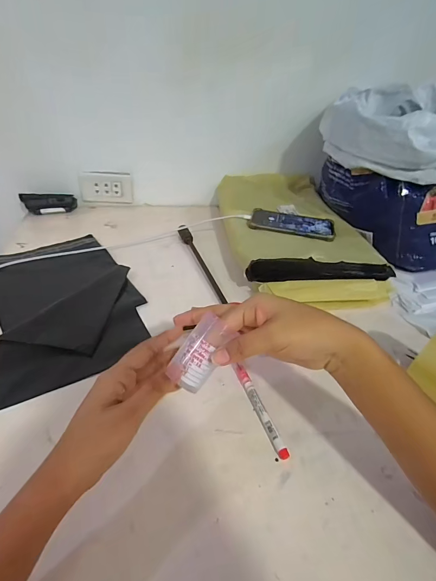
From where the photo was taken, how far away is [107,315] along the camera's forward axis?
0.455m

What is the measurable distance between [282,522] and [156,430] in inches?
5.82

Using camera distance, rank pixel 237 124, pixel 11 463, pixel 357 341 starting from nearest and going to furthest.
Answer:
pixel 357 341 → pixel 11 463 → pixel 237 124

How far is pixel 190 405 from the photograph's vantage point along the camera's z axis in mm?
358

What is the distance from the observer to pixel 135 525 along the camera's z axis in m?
0.264

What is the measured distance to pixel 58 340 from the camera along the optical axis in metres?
0.415

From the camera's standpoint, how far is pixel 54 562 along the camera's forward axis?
0.790ft

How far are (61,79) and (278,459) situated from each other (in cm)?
79.8

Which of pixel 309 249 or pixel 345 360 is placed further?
pixel 309 249

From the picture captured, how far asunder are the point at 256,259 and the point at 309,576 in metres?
0.381

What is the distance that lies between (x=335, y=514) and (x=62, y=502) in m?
0.238

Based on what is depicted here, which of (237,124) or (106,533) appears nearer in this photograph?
(106,533)

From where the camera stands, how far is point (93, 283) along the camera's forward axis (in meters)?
0.492

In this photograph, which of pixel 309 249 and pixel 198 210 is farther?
pixel 198 210

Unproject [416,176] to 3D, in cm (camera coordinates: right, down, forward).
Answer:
(34.1, -19.7, 52.5)

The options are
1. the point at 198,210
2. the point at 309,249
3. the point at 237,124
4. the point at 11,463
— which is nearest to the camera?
the point at 11,463

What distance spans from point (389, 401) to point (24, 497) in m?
0.277

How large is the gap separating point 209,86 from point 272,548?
0.779m

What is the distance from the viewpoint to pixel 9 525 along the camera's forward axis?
0.195 metres

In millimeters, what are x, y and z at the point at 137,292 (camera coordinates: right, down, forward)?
(-135, 4, 512)

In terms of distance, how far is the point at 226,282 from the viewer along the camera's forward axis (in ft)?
1.853

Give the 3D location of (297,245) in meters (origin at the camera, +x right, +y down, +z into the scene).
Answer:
(0.142, -0.080, 0.545)

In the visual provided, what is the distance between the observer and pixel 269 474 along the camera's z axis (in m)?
0.307
